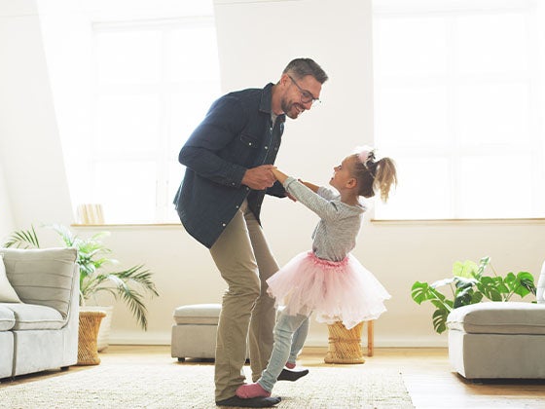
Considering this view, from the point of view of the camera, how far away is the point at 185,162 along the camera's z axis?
8.84 feet

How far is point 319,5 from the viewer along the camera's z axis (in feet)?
18.7

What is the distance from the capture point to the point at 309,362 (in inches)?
195

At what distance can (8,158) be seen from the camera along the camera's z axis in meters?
6.44

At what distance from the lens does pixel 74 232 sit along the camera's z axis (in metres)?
6.47

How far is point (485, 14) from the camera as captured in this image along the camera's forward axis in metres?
6.42

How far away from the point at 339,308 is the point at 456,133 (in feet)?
13.0

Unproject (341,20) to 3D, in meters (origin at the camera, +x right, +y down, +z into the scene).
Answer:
(0.53, -1.42, 5.73)

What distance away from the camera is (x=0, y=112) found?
6.32 m

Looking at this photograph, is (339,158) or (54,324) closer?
(54,324)

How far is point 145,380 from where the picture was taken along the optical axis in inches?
144

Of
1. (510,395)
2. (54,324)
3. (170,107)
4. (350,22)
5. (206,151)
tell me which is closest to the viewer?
(206,151)

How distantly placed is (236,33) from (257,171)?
134 inches

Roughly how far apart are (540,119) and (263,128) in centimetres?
415

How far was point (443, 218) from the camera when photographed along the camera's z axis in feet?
20.4

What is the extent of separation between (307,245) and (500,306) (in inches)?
97.2

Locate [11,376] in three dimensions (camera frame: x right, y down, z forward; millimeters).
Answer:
(-1313, 863, 3694)

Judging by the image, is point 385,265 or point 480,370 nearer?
point 480,370

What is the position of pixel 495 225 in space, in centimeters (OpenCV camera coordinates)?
(182, 17, 602)

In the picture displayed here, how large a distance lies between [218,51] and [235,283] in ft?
11.6

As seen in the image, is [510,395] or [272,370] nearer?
[272,370]

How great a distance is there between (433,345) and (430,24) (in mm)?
2750

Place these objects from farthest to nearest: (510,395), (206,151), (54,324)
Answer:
(54,324) > (510,395) > (206,151)
